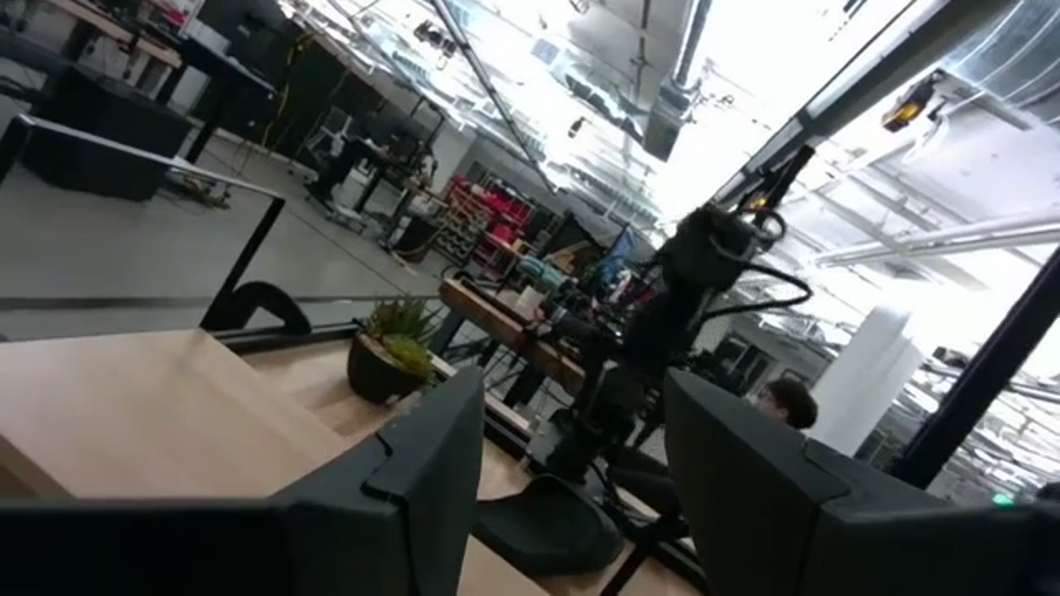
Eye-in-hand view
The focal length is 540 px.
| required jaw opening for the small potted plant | 9.4 cm |
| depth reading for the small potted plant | 62.7 cm |
